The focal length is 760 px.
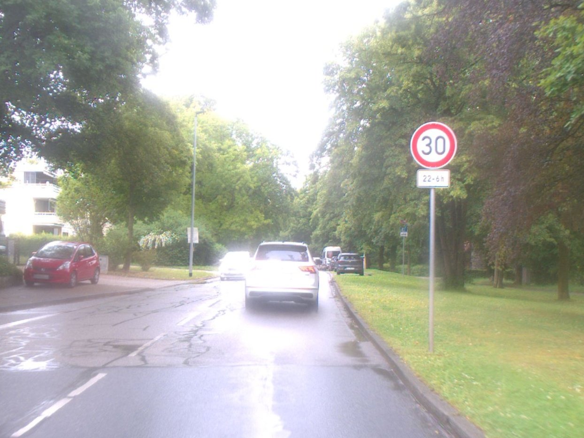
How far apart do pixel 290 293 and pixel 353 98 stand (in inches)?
596

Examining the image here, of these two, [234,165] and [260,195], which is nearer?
[260,195]

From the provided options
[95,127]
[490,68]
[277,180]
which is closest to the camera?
[490,68]

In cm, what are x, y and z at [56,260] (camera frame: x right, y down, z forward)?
(-811, 137, 2564)

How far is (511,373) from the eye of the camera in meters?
8.10

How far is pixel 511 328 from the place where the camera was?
1321cm

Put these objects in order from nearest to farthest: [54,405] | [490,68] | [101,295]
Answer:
[54,405]
[490,68]
[101,295]

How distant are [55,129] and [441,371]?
22581 millimetres

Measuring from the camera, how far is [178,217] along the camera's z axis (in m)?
58.1

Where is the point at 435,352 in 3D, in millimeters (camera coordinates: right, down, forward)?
(1843, 1645, 9867)

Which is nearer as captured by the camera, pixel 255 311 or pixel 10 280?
pixel 255 311

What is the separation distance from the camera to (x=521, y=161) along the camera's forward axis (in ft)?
59.2

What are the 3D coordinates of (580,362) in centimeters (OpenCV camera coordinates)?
(339, 161, 913)

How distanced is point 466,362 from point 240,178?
60.5 meters

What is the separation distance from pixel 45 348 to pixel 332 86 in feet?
72.8

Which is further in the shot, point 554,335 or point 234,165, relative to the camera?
point 234,165

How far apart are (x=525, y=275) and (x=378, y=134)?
29.8m

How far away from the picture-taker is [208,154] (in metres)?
73.4

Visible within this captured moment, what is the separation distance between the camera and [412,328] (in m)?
12.8

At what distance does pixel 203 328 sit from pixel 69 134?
14.3m

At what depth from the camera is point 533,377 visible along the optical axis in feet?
26.2

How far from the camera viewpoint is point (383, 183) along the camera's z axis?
31895 millimetres

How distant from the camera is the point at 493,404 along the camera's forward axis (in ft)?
22.1
